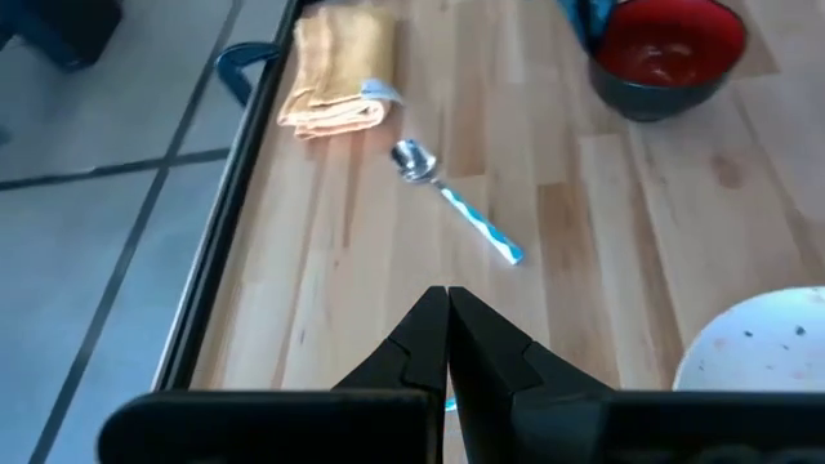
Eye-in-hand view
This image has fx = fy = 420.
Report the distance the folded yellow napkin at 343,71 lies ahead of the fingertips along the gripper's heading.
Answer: around 434 millimetres
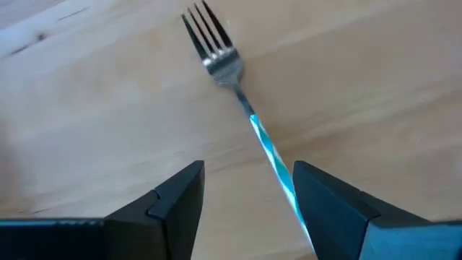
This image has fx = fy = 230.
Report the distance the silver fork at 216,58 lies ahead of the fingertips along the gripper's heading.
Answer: around 72 millimetres
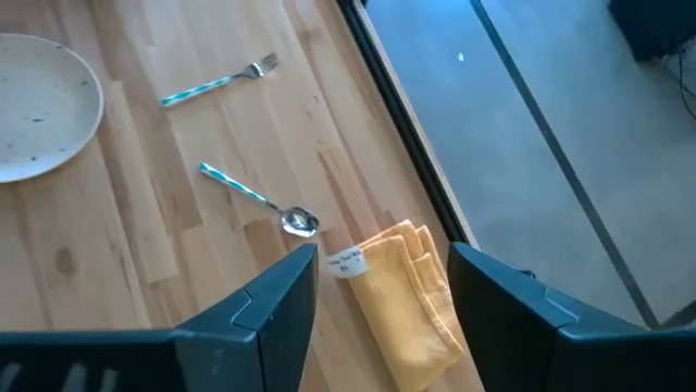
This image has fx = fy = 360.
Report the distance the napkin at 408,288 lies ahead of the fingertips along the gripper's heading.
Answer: around 306 millimetres
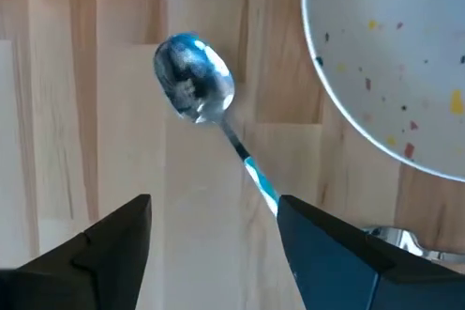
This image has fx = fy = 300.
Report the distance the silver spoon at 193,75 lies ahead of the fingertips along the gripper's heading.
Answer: around 74 millimetres
